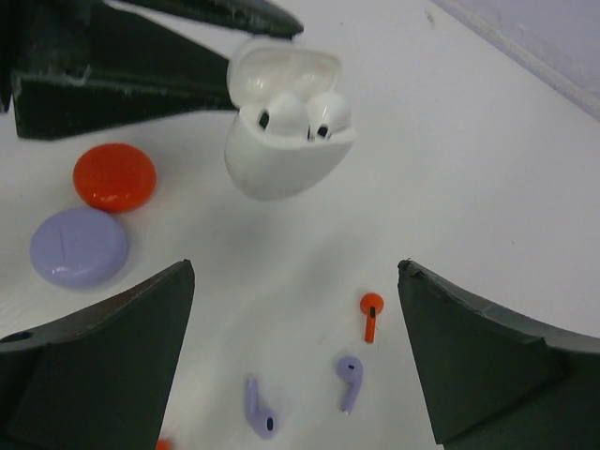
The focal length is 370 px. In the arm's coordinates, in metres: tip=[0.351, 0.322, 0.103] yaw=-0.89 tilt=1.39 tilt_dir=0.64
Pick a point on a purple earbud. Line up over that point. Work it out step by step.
Purple earbud: at (349, 369)
Spot straight below the gripper: (260, 321)
Gap right in the image ≈ 0.053 m
Gap up in the image ≈ -0.028 m
Image right, in the arm's axes = (cos(yaw), sin(yaw)) = (cos(-0.89), sin(-0.89)) = (0.629, -0.777)
Image up, in the arm's axes = (-sin(yaw), cos(yaw)) = (0.777, 0.629)
Move = gap right × image right + gap up × image up = 0.053 × (0.629, -0.777) + (-0.028) × (0.777, 0.629) = (0.012, -0.059) m
Target = tip + move = (0.351, 0.322) + (0.012, -0.059) = (0.363, 0.263) m
Length of the move = √(0.012² + (-0.059)²) = 0.060 m
Lined up before the move (within 0.02 m)? 0.060 ≥ 0.02, so no
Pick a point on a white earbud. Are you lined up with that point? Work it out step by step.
White earbud: at (330, 114)
Spot straight below the gripper: (260, 321)
Gap right in the image ≈ -0.002 m
Gap up in the image ≈ 0.029 m
Image right, in the arm's axes = (cos(yaw), sin(yaw)) = (cos(-0.89), sin(-0.89)) = (0.629, -0.777)
Image up, in the arm's axes = (-sin(yaw), cos(yaw)) = (0.777, 0.629)
Move = gap right × image right + gap up × image up = -0.002 × (0.629, -0.777) + 0.029 × (0.777, 0.629) = (0.021, 0.020) m
Target = tip + move = (0.351, 0.322) + (0.021, 0.020) = (0.372, 0.342) m
Length of the move = √(0.021² + 0.020²) = 0.029 m
Lined up (within 0.02 m)? 0.029 ≥ 0.02, so no
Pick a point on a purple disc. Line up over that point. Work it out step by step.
Purple disc: at (78, 250)
Spot straight below the gripper: (260, 321)
Gap right in the image ≈ -0.107 m
Gap up in the image ≈ 0.029 m
Image right, in the arm's axes = (cos(yaw), sin(yaw)) = (cos(-0.89), sin(-0.89)) = (0.629, -0.777)
Image up, in the arm's axes = (-sin(yaw), cos(yaw)) = (0.777, 0.629)
Move = gap right × image right + gap up × image up = -0.107 × (0.629, -0.777) + 0.029 × (0.777, 0.629) = (-0.045, 0.101) m
Target = tip + move = (0.351, 0.322) + (-0.045, 0.101) = (0.306, 0.423) m
Length of the move = √((-0.045)² + 0.101²) = 0.111 m
Lined up before the move (within 0.02 m)? 0.111 ≥ 0.02, so no
